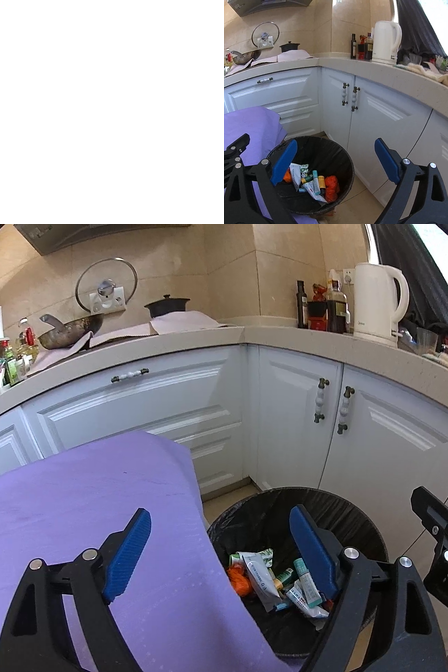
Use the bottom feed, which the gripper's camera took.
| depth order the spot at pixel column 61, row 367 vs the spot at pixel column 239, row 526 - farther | the spot at pixel column 61, row 367 |
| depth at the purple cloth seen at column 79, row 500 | 9.1 in |
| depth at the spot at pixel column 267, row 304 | 27.4 in |
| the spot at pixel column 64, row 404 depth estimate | 19.8 in |
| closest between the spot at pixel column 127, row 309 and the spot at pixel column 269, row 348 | the spot at pixel column 269, row 348 |
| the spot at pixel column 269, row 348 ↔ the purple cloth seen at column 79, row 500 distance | 24.7 in |
